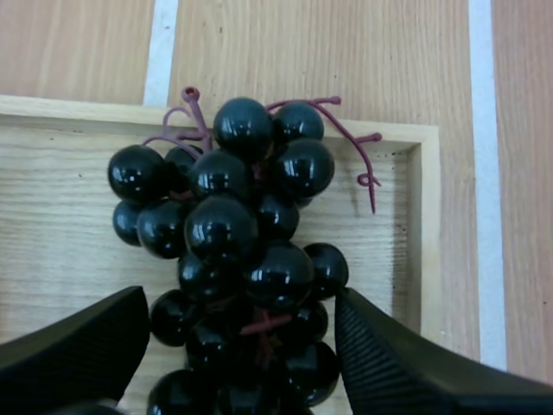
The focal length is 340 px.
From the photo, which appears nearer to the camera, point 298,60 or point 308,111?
point 308,111

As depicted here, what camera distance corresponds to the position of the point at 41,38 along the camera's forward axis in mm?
169

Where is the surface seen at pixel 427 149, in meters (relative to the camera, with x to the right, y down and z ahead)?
(0.062, -0.026, 0.139)

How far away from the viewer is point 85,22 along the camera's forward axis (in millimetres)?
171

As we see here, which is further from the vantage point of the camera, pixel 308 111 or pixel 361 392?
pixel 308 111

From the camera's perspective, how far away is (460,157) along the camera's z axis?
163mm

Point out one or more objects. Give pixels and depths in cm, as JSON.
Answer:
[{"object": "tray", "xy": [52, 243], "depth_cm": 14.7}]

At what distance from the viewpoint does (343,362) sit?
0.345ft

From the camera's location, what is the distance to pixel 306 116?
0.120 m

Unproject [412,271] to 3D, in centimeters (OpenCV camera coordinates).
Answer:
(5.7, 2.5, 14.1)

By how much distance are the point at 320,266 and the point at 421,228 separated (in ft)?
0.164

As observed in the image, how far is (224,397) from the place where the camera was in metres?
0.101

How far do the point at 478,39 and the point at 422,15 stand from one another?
3.1 centimetres

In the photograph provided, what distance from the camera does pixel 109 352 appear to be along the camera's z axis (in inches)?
3.60

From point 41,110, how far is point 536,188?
22.9cm

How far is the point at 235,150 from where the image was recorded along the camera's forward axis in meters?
0.112

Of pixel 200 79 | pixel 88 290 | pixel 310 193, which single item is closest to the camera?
pixel 310 193

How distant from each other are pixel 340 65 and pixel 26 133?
6.03 inches
